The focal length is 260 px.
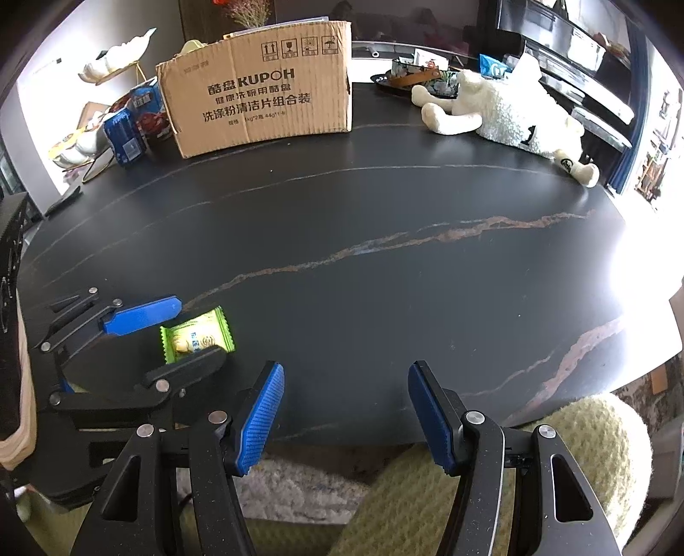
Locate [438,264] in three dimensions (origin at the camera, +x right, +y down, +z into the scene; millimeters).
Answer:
(67, -22, 182)

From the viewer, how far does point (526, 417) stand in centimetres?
12.2

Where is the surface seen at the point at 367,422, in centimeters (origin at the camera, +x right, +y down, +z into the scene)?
(1.1, 6.8, 12.8)

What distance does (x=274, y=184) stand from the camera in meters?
0.236

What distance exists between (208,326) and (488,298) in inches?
7.34

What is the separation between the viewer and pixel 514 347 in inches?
5.77

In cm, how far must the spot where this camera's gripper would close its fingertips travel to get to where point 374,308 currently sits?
4.8

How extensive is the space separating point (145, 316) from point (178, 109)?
10.48 inches

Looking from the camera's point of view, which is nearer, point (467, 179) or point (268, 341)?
point (268, 341)

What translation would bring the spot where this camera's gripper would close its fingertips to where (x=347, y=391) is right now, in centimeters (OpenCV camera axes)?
(0.0, 1.7, 0.8)

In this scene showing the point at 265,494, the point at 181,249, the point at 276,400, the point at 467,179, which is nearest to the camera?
the point at 276,400

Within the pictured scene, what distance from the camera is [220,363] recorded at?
13.8 cm

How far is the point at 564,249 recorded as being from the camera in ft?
0.636

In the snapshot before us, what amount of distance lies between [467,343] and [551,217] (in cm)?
20.4

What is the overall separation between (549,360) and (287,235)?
21.6 cm

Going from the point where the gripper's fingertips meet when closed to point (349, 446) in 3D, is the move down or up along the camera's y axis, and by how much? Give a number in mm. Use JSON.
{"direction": "down", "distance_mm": 43}

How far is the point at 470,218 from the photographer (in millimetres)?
209

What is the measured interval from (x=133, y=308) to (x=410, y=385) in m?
0.165

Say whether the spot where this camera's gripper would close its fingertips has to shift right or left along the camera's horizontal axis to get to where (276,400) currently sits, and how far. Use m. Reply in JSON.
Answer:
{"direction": "left", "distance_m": 0.032}

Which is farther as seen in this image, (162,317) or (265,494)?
(265,494)

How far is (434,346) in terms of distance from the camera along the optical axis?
150 mm

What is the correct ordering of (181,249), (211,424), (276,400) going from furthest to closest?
(181,249) > (276,400) > (211,424)

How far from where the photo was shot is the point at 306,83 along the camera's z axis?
22.3 centimetres

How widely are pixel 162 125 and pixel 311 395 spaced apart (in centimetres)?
53.8

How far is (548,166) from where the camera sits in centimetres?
28.8

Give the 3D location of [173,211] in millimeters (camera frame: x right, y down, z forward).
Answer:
(-182, -88, 226)

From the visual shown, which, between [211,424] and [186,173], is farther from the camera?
[186,173]
